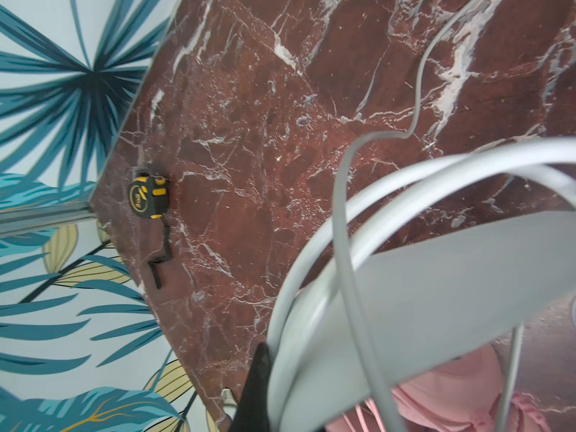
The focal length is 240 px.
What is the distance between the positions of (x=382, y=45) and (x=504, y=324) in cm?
24.2

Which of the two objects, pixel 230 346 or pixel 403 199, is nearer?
pixel 403 199

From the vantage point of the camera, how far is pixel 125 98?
392mm

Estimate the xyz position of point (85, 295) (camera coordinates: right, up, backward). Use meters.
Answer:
(-0.404, -0.147, -0.462)

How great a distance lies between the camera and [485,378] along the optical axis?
16.7cm

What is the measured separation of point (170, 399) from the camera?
1.541 feet

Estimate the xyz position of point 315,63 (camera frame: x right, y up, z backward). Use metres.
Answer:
(0.028, 0.148, -0.254)

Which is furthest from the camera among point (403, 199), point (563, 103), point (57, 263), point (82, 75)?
point (57, 263)

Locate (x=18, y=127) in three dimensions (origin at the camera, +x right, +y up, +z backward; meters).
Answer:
(-0.384, 0.118, -0.324)

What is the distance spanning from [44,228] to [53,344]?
21.8 centimetres

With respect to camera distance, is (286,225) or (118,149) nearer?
(286,225)

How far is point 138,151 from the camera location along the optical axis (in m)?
0.396

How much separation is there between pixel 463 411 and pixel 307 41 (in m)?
0.315

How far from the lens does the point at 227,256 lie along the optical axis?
35.2 centimetres

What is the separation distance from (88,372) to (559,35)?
0.696 metres

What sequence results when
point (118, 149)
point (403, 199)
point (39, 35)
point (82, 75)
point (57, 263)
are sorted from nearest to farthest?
point (403, 199) → point (39, 35) → point (82, 75) → point (118, 149) → point (57, 263)

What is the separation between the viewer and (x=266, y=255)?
323mm

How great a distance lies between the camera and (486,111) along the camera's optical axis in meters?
0.206

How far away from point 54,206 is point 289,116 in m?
0.533

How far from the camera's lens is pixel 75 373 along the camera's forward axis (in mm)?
393

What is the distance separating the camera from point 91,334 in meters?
0.435

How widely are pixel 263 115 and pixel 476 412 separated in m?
0.303

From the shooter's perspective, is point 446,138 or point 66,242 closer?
point 446,138
